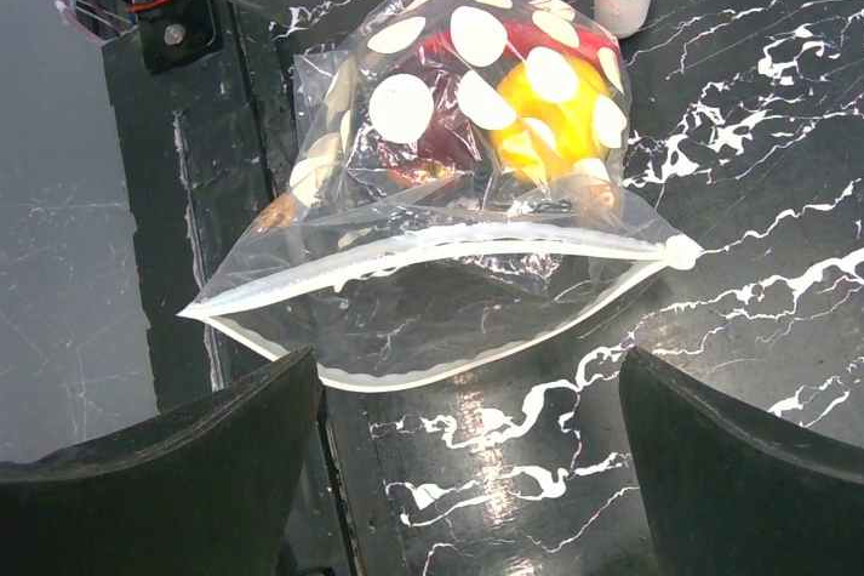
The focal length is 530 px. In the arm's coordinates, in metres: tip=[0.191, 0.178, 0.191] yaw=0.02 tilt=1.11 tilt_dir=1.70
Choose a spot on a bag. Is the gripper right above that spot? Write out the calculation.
Bag: pixel (457, 231)
Spot straight below the gripper: (533, 386)
Error right in the picture ≈ -0.012 m
Error up in the picture ≈ 0.050 m
Picture right, in the arm's axes = (cos(yaw), sin(yaw)) = (cos(0.02), sin(0.02)) = (1.000, 0.020)
Picture up, in the arm's axes = (-sin(yaw), cos(yaw)) = (-0.020, 1.000)
Move = error right × picture right + error up × picture up = -0.012 × (1.000, 0.020) + 0.050 × (-0.020, 1.000) = (-0.013, 0.050) m
Goal = tip + move = (0.191, 0.178) + (-0.013, 0.050) = (0.178, 0.228) m
Distance to move = √((-0.013)² + 0.050²) = 0.052 m
Lined up (within 0.02 m)? 0.052 ≥ 0.02, so no
